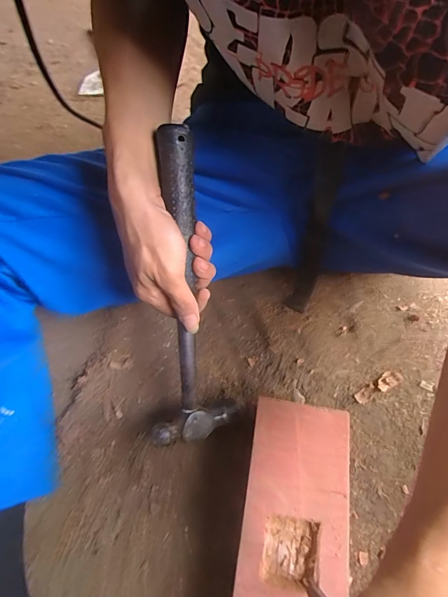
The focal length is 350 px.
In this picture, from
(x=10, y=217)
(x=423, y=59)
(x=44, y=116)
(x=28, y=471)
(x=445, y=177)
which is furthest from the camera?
(x=44, y=116)

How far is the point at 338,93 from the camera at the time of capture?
27.3 centimetres

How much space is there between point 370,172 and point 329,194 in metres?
0.041

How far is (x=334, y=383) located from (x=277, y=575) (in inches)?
8.01

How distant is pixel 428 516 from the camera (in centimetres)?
16.4

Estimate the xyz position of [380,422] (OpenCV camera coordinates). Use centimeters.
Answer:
(18.1, 14.4, 39.6)

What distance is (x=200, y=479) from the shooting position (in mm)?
383

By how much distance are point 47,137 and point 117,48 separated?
0.464 metres

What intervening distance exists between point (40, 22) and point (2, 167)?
76.2 cm

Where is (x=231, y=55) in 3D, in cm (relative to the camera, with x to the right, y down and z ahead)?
(0.6, -18.1, 26.7)

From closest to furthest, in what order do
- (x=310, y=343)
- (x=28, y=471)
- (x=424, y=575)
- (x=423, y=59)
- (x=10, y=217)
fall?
(x=424, y=575)
(x=423, y=59)
(x=28, y=471)
(x=10, y=217)
(x=310, y=343)

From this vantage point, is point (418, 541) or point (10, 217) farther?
point (10, 217)

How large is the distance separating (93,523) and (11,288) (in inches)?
10.56

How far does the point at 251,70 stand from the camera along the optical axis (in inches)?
10.65

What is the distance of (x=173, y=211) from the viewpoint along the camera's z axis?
322mm

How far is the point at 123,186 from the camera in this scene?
11.67 inches

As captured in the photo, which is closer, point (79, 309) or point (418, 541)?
point (418, 541)

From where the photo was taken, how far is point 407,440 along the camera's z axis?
0.385 meters

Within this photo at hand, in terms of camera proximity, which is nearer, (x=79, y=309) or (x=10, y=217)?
(x=10, y=217)

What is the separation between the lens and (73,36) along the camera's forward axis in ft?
2.872

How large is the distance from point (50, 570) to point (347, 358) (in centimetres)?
39.4

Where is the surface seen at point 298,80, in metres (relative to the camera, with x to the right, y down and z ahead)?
(0.054, -0.157, 0.257)

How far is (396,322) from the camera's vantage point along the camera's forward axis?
45.1cm
